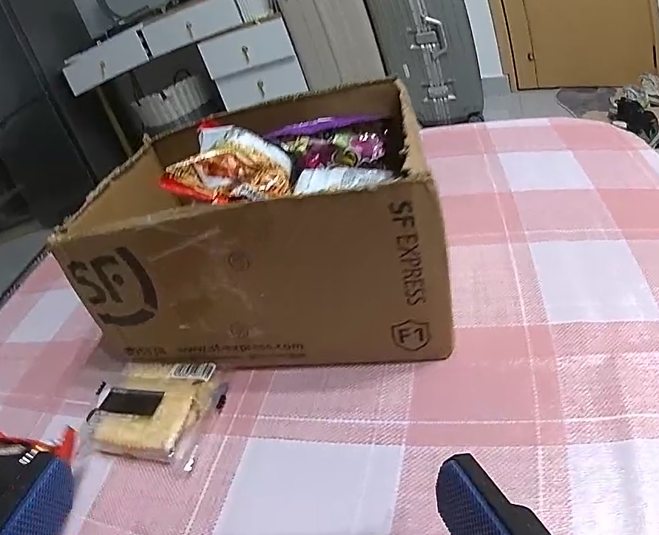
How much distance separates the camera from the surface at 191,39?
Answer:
Depth: 155.2 cm.
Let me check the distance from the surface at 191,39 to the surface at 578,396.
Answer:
My estimate is 178.0 cm.
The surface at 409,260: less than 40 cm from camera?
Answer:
yes
